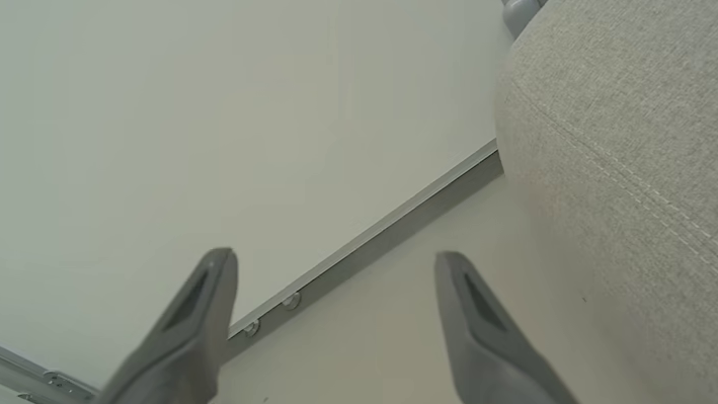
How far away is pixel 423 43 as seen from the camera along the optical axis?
637mm

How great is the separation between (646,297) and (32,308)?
2.766 ft

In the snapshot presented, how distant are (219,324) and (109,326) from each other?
83.1 centimetres

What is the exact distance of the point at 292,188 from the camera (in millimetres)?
718

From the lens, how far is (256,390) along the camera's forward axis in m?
0.824

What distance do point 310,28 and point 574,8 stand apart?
33.8 cm

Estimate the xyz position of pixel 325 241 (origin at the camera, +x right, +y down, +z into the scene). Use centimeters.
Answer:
(-5.3, 6.3, 78.2)

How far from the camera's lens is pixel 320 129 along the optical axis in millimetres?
676

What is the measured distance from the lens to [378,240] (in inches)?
34.47

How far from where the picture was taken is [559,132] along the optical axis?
31.1 centimetres

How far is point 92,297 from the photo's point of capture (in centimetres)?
76.0

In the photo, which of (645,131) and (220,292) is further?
(645,131)

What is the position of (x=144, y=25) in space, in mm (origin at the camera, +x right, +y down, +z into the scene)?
(-249, -204, 565)

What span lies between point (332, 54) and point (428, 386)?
1.420 ft

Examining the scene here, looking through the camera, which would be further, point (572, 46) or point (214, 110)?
point (214, 110)

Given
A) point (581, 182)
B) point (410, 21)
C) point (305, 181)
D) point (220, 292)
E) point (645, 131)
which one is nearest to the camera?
point (220, 292)

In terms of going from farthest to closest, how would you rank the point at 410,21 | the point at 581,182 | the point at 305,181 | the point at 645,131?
the point at 305,181 > the point at 410,21 > the point at 581,182 > the point at 645,131

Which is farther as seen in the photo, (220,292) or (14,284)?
(14,284)

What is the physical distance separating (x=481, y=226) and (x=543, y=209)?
40.2 centimetres

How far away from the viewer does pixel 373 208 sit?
76.1cm

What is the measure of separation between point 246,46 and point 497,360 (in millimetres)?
584

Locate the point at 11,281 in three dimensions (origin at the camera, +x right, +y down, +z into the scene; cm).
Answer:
(-53.6, 12.3, 71.7)

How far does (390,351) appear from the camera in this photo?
0.703 meters
